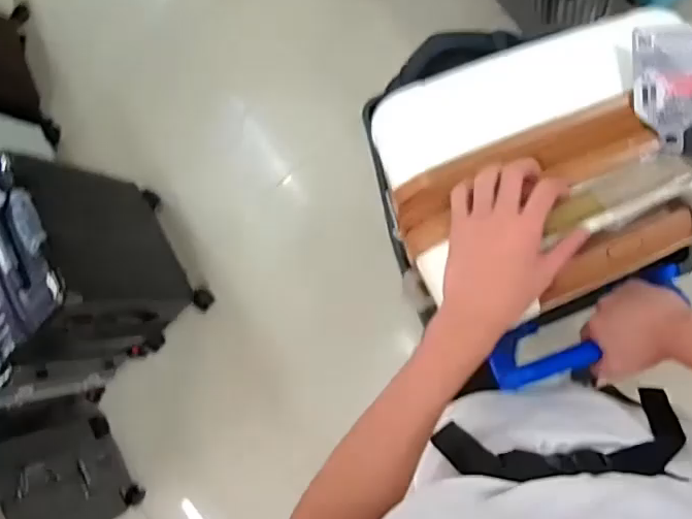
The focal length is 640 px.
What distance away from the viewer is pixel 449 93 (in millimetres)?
594

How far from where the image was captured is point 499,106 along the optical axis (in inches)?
22.62

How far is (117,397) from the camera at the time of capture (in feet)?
6.448

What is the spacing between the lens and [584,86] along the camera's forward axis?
21.71 inches

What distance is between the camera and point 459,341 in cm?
49.1

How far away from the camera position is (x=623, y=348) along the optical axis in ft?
1.840

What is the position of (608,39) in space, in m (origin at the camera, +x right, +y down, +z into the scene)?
(0.249, -0.221, 0.560)

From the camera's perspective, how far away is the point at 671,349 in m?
0.514

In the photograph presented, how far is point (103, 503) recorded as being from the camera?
177.4cm

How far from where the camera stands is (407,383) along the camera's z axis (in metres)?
0.483
